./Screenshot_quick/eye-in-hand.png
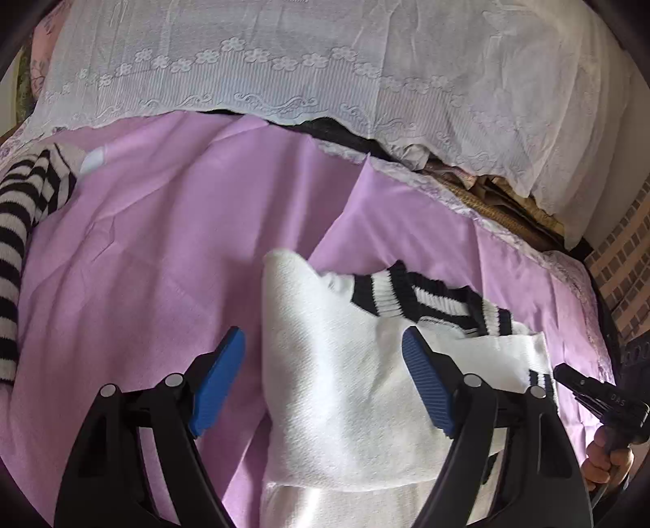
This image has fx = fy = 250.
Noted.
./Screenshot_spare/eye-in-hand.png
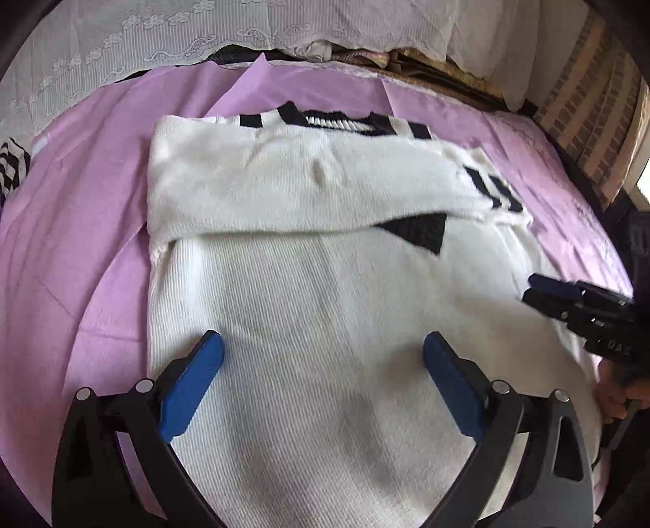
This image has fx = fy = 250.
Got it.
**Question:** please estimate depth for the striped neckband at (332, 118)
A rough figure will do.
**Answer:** 259mm

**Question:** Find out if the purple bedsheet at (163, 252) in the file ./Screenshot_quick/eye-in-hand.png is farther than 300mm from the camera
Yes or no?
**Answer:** no

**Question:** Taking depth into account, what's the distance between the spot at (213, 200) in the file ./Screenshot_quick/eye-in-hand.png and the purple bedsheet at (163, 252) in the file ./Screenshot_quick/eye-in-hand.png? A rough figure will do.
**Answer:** 91mm

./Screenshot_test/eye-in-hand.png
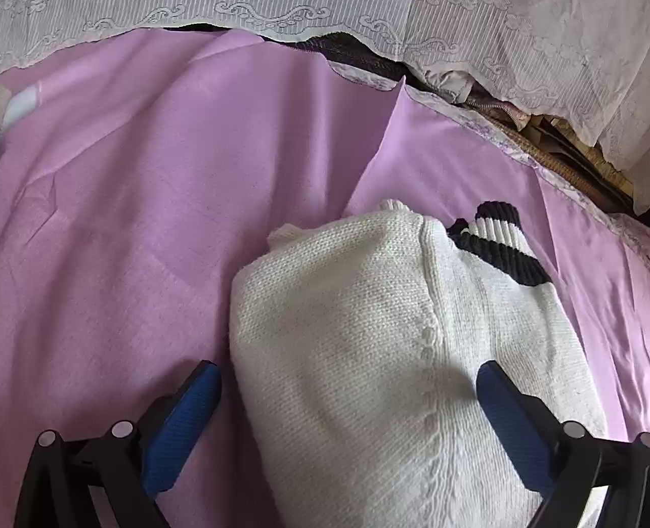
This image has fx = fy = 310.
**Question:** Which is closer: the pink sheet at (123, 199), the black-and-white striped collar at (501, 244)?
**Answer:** the pink sheet

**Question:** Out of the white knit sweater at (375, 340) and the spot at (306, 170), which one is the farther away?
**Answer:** the spot at (306, 170)

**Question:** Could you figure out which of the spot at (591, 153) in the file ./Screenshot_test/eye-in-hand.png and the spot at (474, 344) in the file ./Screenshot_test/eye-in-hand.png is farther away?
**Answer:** the spot at (591, 153) in the file ./Screenshot_test/eye-in-hand.png

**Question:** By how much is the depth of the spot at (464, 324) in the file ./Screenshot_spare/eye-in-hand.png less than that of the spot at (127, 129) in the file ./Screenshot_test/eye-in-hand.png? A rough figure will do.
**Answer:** 67mm

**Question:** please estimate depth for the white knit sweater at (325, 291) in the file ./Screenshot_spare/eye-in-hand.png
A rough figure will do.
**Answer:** 119mm

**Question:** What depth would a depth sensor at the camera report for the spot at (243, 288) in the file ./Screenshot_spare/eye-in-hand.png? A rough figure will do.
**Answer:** 112mm

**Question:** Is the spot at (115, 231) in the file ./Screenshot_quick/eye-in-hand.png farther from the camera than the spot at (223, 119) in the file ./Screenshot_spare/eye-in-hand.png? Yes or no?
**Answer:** no

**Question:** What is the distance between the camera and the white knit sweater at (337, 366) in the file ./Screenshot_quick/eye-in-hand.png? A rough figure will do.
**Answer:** 160mm

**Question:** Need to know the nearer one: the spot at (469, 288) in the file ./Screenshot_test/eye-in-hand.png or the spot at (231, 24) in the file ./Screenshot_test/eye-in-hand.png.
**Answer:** the spot at (469, 288) in the file ./Screenshot_test/eye-in-hand.png

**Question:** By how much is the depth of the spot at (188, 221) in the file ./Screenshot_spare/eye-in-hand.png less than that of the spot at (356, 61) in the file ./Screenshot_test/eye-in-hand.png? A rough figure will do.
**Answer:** 332mm

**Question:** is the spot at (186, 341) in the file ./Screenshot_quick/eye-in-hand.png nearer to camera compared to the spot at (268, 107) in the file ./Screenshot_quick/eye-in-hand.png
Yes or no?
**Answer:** yes

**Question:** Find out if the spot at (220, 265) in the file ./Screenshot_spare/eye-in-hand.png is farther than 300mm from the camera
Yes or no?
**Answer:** no

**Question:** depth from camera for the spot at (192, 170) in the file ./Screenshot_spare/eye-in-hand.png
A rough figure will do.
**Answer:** 150mm

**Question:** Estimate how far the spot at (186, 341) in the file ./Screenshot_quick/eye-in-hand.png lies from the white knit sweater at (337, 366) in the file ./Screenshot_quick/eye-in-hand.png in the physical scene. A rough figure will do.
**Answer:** 100mm

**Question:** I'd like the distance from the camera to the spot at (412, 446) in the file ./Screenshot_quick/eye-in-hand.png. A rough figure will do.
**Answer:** 132mm

